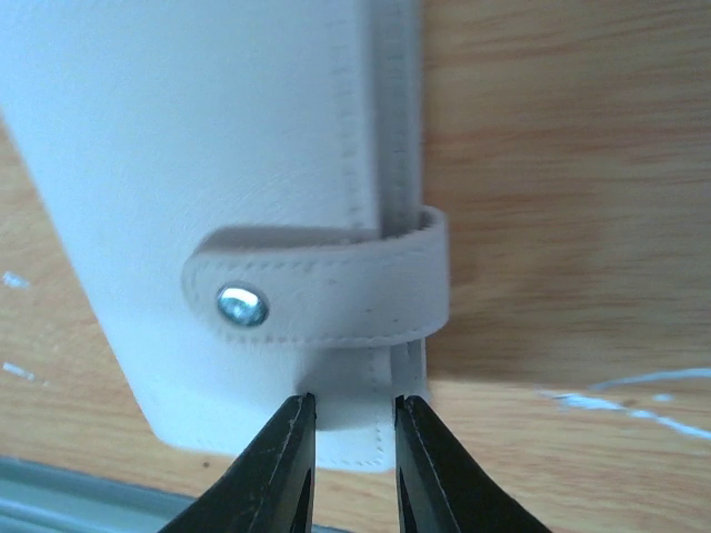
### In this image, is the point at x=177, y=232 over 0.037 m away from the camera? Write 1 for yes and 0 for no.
1

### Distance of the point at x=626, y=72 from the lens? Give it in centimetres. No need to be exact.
6 cm

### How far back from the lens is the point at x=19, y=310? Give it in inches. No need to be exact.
5 in

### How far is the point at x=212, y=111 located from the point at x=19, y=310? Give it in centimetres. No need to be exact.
11 cm

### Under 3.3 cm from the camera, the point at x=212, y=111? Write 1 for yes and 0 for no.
0

